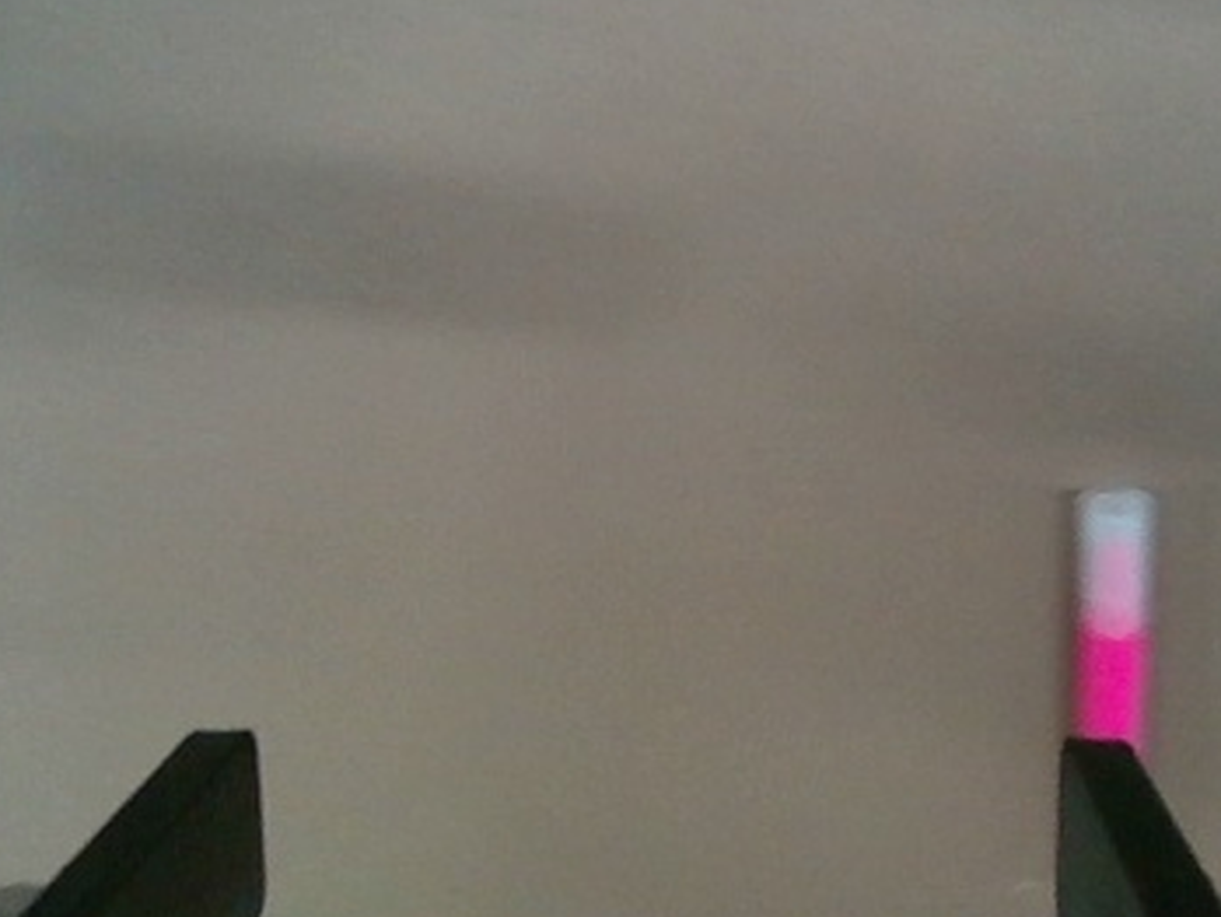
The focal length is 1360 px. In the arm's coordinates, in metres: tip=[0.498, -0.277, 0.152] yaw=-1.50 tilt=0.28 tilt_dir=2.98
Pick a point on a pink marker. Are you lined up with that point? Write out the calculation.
Pink marker: pixel (1110, 519)
Where the gripper would land: (744, 332)
Gap right in the image ~ 0.087 m
Gap up in the image ~ -0.047 m
Image right, in the arm's axes = (cos(yaw), sin(yaw)) = (cos(-1.50), sin(-1.50)) = (0.071, -0.997)
Image up, in the arm's axes = (-sin(yaw), cos(yaw)) = (0.997, 0.071)
Move = gap right * image right + gap up * image up = 0.087 * (0.071, -0.997) + (-0.047) * (0.997, 0.071) = (-0.041, -0.090) m
New position = tip + move = (0.498, -0.277) + (-0.041, -0.090) = (0.457, -0.367) m
Distance to move = sqrt((-0.041)**2 + (-0.090)**2) = 0.099 m
Lined up (within 0.02 m)? 0.099 >= 0.02, so no
